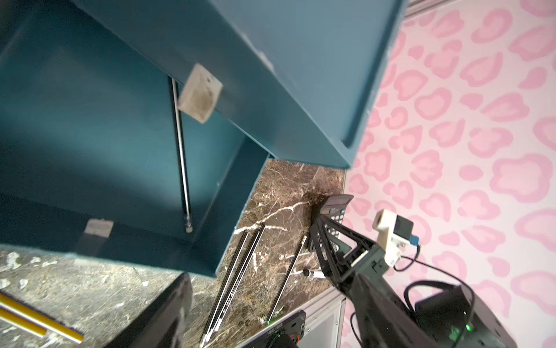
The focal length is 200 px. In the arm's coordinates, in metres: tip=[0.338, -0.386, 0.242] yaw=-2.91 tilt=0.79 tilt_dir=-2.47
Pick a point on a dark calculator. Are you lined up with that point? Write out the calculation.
Dark calculator: pixel (337, 204)
Spot straight below the gripper: (175, 208)
Error right in the picture ≈ 0.378 m
Error up in the picture ≈ -0.085 m (measured in the arm's xy plane; from this camera angle, the point appears above the landing spot)
Picture right, in the arm's axes = (cos(yaw), sin(yaw)) = (cos(-2.91), sin(-2.91)) = (-0.973, -0.230)
Picture up, in the arm's axes = (-sin(yaw), cos(yaw)) = (0.230, -0.973)
Move = error right × picture right + error up × picture up = 0.378 × (-0.973, -0.230) + (-0.085) × (0.230, -0.973) = (-0.387, -0.004) m
Goal = tip + move = (0.338, -0.386) + (-0.387, -0.004) = (-0.049, -0.390) m
Distance to move = √((-0.387)² + (-0.004)²) = 0.387 m
Lined up (within 0.02 m)? 0.387 ≥ 0.02, so no
